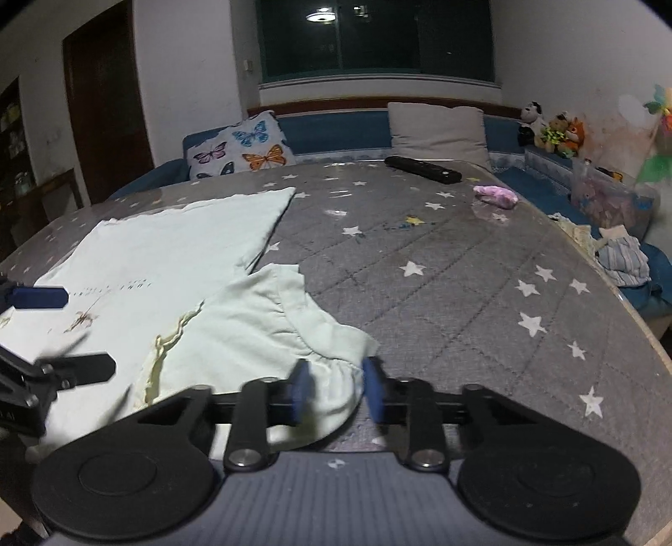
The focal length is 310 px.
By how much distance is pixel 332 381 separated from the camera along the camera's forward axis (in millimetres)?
145

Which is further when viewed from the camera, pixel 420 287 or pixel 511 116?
pixel 511 116

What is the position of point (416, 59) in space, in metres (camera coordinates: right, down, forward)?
(0.674, -1.940, 2.024)

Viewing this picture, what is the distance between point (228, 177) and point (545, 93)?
6.809 feet

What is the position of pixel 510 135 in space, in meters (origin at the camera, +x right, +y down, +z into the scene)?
(1.118, -0.998, 1.587)

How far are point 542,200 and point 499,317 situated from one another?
4.557 feet

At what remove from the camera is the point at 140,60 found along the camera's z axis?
1.464 meters

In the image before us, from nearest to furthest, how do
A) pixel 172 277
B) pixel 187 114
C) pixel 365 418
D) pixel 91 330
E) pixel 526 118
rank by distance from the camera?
pixel 365 418 → pixel 91 330 → pixel 172 277 → pixel 526 118 → pixel 187 114

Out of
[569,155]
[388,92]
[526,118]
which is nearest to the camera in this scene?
[569,155]

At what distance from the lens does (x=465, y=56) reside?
194.2 centimetres

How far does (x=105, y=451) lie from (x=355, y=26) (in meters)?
2.902

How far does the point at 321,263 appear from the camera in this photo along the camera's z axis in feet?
0.916

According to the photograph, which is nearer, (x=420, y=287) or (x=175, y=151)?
(x=420, y=287)

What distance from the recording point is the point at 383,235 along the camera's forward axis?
12.39 inches

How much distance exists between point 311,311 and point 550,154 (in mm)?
1866

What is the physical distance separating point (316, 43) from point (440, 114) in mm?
1382

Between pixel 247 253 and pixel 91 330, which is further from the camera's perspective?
pixel 247 253

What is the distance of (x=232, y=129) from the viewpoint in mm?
1609

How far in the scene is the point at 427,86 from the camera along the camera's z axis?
203.7cm

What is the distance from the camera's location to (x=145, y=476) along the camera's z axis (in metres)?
0.043

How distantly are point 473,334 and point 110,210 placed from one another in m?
0.748

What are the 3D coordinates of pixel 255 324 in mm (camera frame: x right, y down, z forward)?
(-54, 22, 204)

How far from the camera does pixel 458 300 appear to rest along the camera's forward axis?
0.727ft
